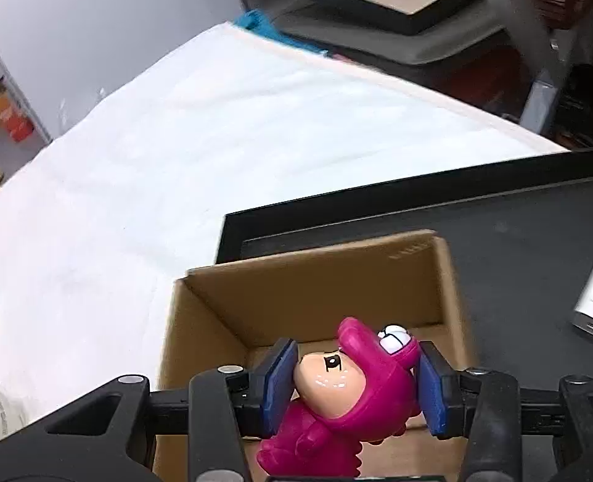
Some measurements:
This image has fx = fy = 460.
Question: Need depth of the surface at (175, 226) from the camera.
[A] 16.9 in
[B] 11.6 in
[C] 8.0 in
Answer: [A] 16.9 in

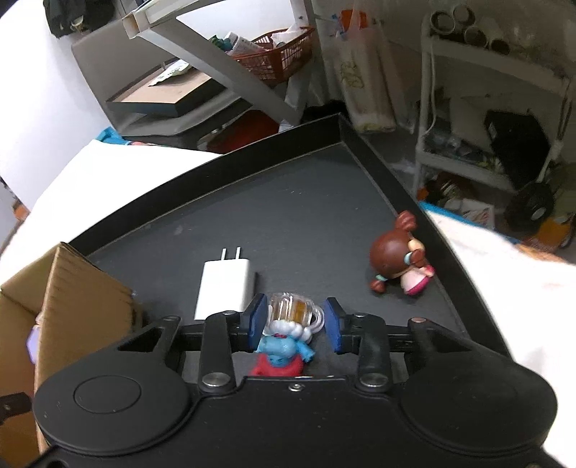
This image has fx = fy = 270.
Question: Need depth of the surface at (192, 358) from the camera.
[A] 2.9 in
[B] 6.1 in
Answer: [B] 6.1 in

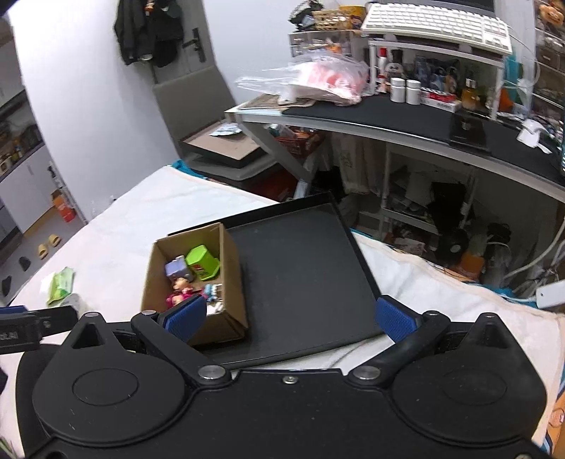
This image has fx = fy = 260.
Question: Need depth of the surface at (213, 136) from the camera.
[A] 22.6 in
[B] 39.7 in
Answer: [B] 39.7 in

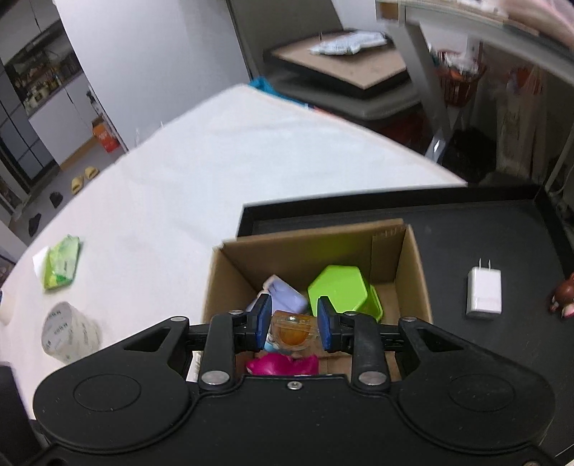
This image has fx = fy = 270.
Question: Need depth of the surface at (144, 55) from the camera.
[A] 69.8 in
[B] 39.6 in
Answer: [B] 39.6 in

